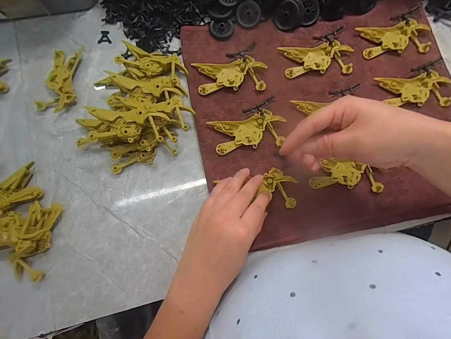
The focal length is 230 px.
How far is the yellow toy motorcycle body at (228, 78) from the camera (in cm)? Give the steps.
Edges: (199, 71), (267, 66)
Actual size ≈ 10.1 cm
Apparent size = √((267 - 199)² + (71 - 66)²) = 68 px
Depth = focal length · actual size / apparent size = 230 · 10.1 / 68 = 34.2 cm
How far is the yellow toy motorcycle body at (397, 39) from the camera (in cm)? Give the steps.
Edges: (360, 36), (430, 28)
Actual size ≈ 10.6 cm
Apparent size = √((430 - 360)² + (36 - 28)²) = 70 px
Depth = focal length · actual size / apparent size = 230 · 10.6 / 70 = 34.8 cm
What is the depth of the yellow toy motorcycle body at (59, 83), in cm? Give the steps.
Edges: (81, 46), (57, 112)
Actual size ≈ 10.3 cm
Apparent size = √((81 - 57)² + (112 - 46)²) = 70 px
Depth = focal length · actual size / apparent size = 230 · 10.3 / 70 = 33.8 cm
